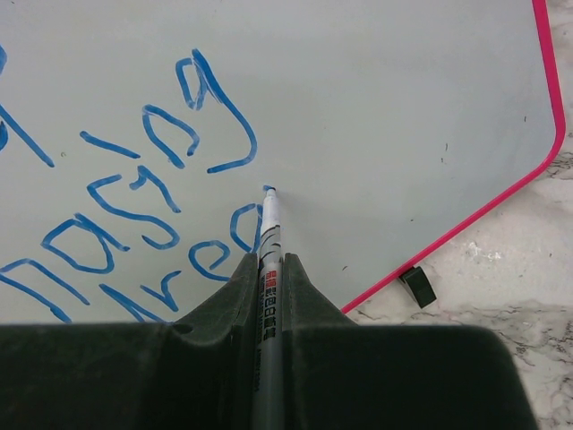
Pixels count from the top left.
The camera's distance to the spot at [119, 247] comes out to 18.6 cm.
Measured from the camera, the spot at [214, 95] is 16.2 cm away.
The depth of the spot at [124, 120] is 15.7 cm.
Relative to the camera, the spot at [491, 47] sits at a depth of 18.6 cm.
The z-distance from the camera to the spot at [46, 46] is 13.7 cm.
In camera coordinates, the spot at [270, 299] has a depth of 10.7 cm.
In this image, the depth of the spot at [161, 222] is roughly 18.5 cm.
